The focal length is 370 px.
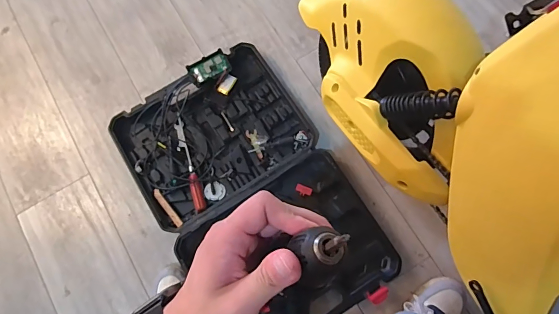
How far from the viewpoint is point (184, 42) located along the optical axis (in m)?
1.003

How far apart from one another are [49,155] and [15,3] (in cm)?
47.5

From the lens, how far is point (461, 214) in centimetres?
54.9

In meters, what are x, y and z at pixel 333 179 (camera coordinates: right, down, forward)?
(0.124, 0.053, 0.864)

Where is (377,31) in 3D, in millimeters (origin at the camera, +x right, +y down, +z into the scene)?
(156, -200, 591)

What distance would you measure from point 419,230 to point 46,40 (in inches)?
42.67

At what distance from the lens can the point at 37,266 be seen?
0.872 metres

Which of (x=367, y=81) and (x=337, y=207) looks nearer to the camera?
(x=367, y=81)

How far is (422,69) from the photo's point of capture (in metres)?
0.568

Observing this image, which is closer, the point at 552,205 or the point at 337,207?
the point at 552,205

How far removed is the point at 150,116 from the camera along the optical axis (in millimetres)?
905

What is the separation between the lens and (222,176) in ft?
2.861

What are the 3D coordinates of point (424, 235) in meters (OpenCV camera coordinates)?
(0.333, 0.181, 0.856)

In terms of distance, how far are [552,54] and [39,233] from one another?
1028 mm

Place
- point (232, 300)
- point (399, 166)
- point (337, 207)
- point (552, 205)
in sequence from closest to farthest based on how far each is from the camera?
1. point (232, 300)
2. point (552, 205)
3. point (399, 166)
4. point (337, 207)

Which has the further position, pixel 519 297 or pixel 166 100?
pixel 166 100

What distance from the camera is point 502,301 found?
55.1 cm

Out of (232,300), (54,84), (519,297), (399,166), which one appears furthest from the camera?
(54,84)

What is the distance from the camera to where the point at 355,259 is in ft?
2.809

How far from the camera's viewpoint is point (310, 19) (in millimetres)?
741

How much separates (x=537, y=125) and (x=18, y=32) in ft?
3.994

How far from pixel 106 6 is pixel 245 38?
40.0 centimetres

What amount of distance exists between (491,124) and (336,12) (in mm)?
352
